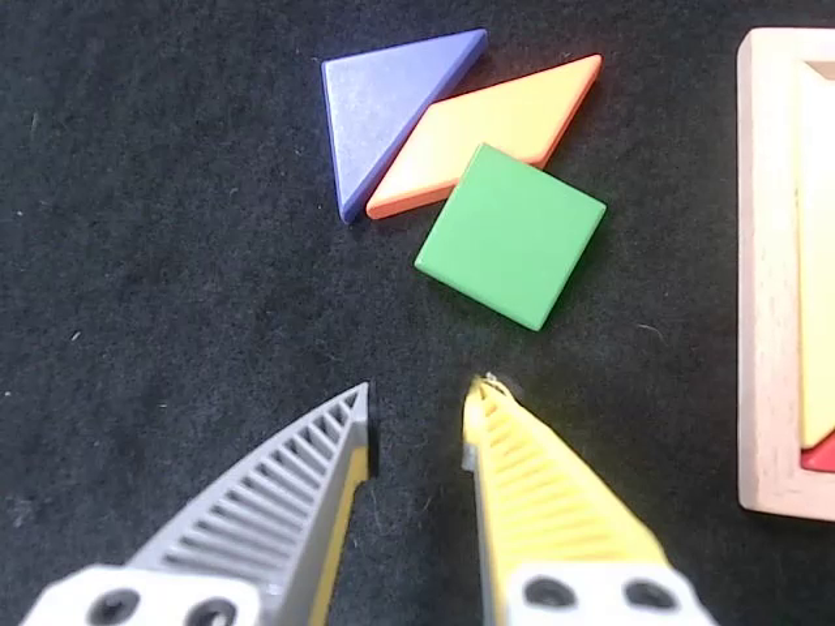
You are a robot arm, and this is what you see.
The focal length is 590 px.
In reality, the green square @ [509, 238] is 3 cm wide.
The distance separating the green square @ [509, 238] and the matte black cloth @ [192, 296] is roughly 9 cm.
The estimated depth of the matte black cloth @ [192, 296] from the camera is 16 cm.
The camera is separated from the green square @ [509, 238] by 14 cm.
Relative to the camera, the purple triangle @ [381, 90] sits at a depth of 16 cm.
